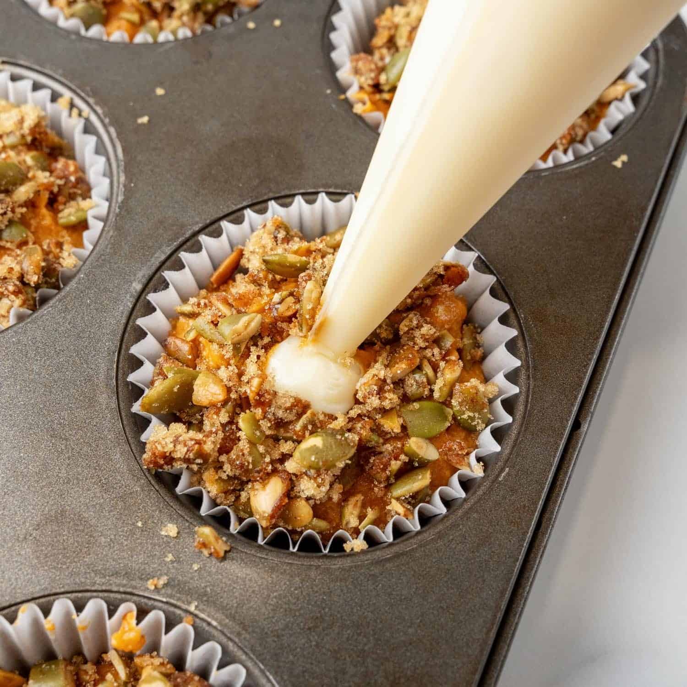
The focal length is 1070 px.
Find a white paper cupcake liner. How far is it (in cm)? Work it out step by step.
Location: (313, 229)
Edge pixels: (150, 295), (510, 421)
Span in the image = √((510 - 150)² + (421 - 295)²) = 381 px
Actual span ≈ 7.1 cm
Depth = focal length · actual span / span in the image = 1070 · 7.1 / 381 = 19.9 cm
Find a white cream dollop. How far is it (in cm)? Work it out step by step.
Location: (314, 375)
Edge pixels: (270, 353), (353, 395)
Span in the image = √((353 - 270)² + (395 - 353)²) = 93 px
Actual span ≈ 1.6 cm
Depth = focal length · actual span / span in the image = 1070 · 1.6 / 93 = 18.4 cm
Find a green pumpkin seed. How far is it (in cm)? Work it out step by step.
Location: (323, 450)
Edge pixels: (292, 456), (354, 445)
Span in the image = √((354 - 292)² + (456 - 445)²) = 63 px
Actual span ≈ 1.0 cm
Depth = focal length · actual span / span in the image = 1070 · 1.0 / 63 = 17.0 cm
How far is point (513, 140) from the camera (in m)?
0.135
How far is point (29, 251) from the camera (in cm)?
20.4
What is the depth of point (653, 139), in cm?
22.2
